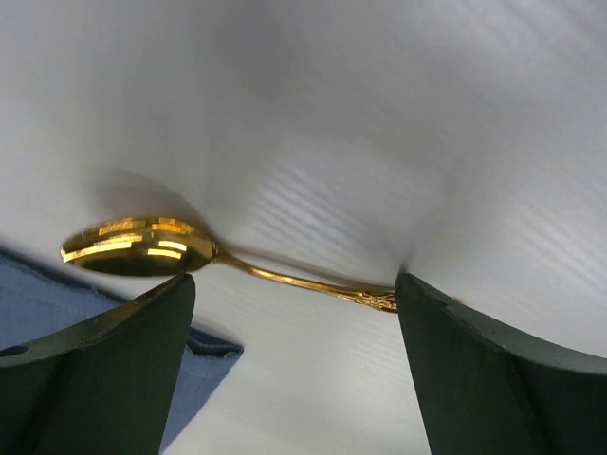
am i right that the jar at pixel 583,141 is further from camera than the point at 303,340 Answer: I can't answer that: there isn't a jar in the photo.
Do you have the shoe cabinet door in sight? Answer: no
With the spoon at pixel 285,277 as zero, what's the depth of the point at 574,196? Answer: approximately -4.0 cm
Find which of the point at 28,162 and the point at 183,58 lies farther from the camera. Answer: the point at 28,162
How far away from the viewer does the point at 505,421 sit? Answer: approximately 7.1 cm
